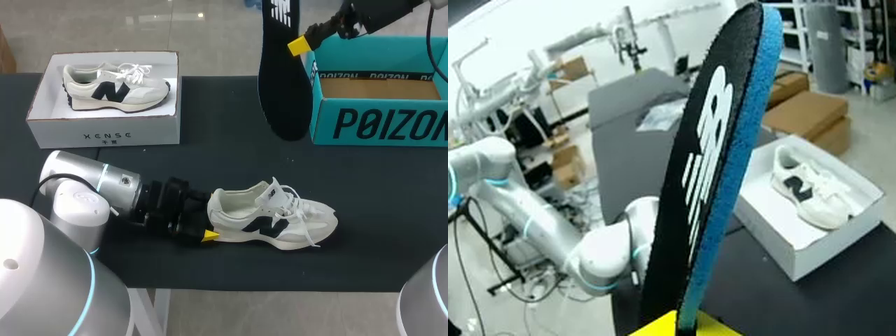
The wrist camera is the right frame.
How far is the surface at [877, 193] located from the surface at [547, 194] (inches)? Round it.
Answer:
93 inches
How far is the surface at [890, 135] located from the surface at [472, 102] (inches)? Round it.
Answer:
130 inches
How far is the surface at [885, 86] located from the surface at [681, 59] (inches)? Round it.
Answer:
92 inches
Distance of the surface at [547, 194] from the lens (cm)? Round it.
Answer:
233 centimetres
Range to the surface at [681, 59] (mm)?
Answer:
2638 millimetres
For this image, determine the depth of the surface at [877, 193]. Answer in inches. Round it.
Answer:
22 inches
